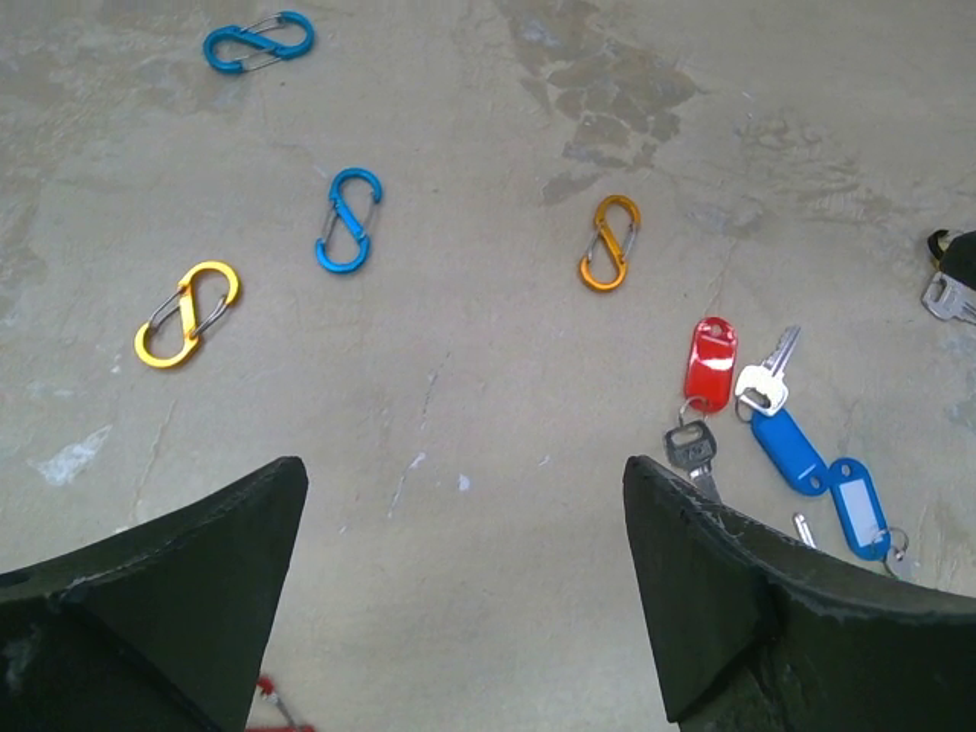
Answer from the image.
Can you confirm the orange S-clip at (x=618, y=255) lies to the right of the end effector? Yes.
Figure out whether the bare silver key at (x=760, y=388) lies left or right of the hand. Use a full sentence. Measured against the claw, the bare silver key at (x=760, y=388) lies right.
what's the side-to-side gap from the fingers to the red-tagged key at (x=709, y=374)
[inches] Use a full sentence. The lateral offset of the red-tagged key at (x=709, y=374) from the gripper fingertips is 4.4 in to the right.
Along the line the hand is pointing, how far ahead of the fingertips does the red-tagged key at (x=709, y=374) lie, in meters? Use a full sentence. The forward distance from the fingertips along the gripper's axis to the red-tagged key at (x=709, y=374) is 0.106 m.
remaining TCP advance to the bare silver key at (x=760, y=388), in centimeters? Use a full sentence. Only counting the approach direction, the bare silver key at (x=760, y=388) is forward of the fingertip plane by 10.4 cm.
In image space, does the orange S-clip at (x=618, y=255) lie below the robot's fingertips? No.
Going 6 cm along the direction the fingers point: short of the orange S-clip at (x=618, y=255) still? Yes.
